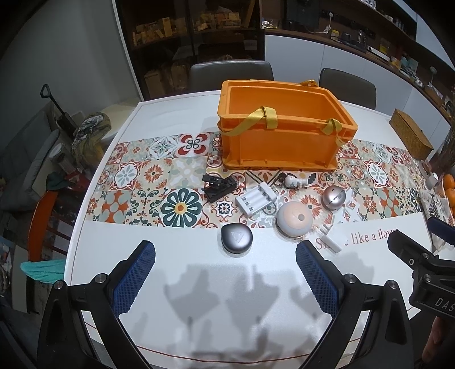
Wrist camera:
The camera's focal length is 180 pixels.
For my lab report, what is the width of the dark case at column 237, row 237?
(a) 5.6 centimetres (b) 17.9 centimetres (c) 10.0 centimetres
a
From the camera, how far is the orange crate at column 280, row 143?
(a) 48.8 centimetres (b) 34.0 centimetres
b
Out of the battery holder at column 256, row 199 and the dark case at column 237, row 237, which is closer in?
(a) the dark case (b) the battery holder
a
